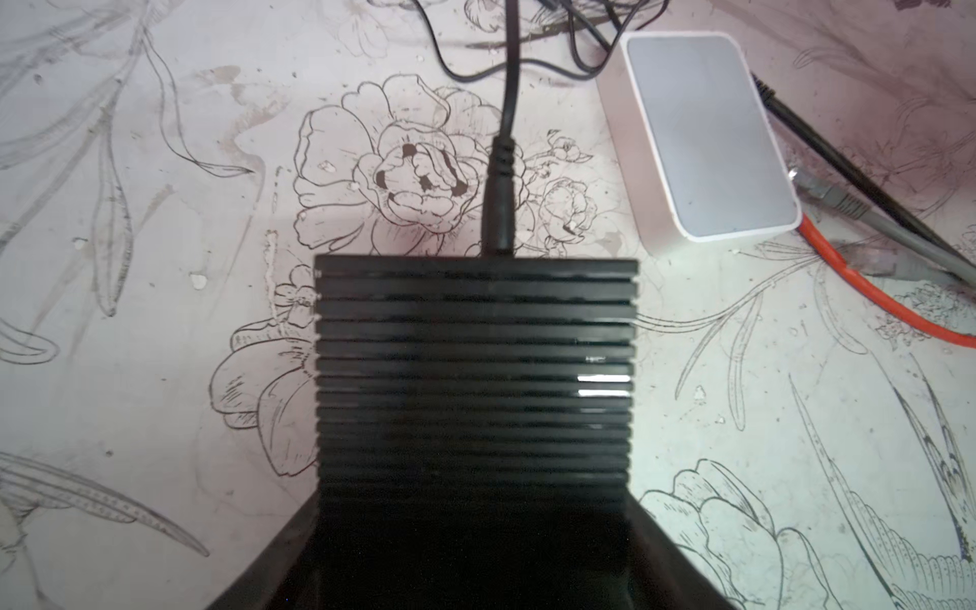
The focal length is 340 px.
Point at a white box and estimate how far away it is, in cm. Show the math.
Position in the image: (709, 189)
Endpoints: (618, 160), (765, 115)
Apparent size = √((765 - 618)² + (160 - 115)²) = 154 px
True size ≈ 7.4 cm
Distance = focal length · true size / apparent size = 340 · 7.4 / 154 = 16.3 cm
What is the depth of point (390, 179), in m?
0.155
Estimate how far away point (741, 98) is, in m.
0.169
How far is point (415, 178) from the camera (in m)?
0.157
